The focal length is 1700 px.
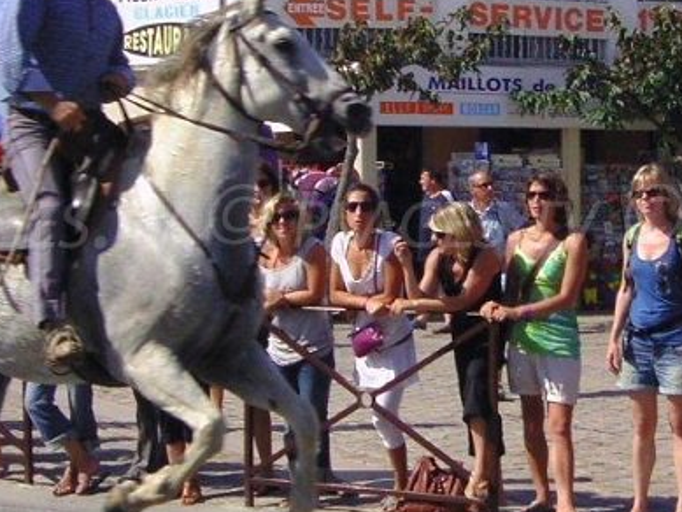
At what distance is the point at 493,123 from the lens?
92.2 ft

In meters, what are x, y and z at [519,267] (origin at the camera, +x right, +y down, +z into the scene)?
(1.08, 0.07, 10.33)

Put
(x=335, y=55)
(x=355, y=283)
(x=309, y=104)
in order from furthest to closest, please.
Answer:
1. (x=335, y=55)
2. (x=355, y=283)
3. (x=309, y=104)

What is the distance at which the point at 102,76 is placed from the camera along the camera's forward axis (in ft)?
25.4

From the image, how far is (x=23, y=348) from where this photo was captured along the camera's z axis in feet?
25.3

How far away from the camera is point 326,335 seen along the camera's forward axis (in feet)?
37.3

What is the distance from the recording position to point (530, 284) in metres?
10.3

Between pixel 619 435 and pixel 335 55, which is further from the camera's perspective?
pixel 335 55

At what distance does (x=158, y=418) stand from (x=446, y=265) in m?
2.30

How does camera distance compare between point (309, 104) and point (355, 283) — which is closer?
point (309, 104)

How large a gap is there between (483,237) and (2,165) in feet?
11.8

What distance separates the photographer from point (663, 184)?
9992 millimetres

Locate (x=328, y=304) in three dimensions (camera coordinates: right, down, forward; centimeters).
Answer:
(-8, 32, 1114)

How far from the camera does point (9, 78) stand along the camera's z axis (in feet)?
24.7

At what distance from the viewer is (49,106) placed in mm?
7449

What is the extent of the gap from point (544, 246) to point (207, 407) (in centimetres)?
378

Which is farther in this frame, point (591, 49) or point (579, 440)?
point (591, 49)

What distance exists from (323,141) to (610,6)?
74.0 ft

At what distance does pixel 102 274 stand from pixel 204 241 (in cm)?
47

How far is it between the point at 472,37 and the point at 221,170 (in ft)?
63.2

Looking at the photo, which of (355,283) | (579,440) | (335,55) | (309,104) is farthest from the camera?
(335,55)

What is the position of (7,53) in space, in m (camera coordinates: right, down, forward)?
(-1.48, -0.90, 7.50)

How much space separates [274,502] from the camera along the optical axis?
1131 cm
